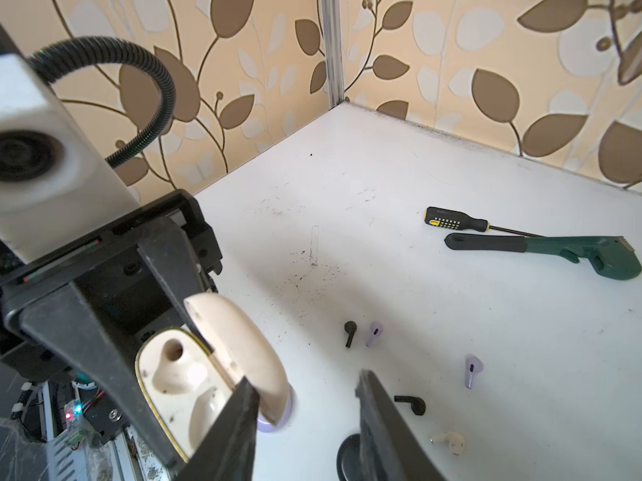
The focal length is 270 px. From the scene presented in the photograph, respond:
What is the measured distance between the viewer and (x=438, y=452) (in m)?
0.284

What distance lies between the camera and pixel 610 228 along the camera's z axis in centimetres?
42.5

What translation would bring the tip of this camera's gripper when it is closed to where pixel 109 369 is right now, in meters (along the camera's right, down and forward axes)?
(-0.073, -0.003, 0.002)

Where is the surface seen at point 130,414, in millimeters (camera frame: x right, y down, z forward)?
(-68, 58, 94)

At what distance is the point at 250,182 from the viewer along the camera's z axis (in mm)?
606

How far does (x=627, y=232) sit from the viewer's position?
41.9 cm

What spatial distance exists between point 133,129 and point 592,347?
0.782 meters

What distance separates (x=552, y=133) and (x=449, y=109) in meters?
0.199

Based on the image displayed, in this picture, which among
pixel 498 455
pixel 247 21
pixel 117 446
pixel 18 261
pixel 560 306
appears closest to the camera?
pixel 18 261

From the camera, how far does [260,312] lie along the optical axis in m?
0.403

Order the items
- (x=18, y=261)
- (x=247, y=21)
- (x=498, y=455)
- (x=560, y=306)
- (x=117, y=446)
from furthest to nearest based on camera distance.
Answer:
(x=247, y=21) → (x=560, y=306) → (x=117, y=446) → (x=498, y=455) → (x=18, y=261)

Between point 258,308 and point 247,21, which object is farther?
point 247,21

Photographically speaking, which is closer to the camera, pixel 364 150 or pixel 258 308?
pixel 258 308

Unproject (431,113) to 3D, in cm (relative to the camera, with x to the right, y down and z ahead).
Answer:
(26.6, -29.0, 66.2)

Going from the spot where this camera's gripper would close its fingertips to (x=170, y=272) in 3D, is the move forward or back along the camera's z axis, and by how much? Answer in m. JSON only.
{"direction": "forward", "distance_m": 0.024}

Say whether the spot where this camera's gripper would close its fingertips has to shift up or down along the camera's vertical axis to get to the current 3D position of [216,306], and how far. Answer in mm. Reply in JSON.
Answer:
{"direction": "up", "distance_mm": 24}

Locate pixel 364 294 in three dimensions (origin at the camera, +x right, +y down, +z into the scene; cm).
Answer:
(6.3, 7.4, 40.1)

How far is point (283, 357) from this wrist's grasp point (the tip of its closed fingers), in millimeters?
283

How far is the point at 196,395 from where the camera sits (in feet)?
0.310

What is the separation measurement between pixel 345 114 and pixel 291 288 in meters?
0.530

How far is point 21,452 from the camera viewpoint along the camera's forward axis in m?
0.314

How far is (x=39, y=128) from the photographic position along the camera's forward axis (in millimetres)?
68

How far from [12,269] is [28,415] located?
0.367 meters

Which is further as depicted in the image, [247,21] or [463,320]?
[247,21]

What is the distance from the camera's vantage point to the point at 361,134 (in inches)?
26.62

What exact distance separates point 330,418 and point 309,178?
422 millimetres

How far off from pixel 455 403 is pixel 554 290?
0.204 m
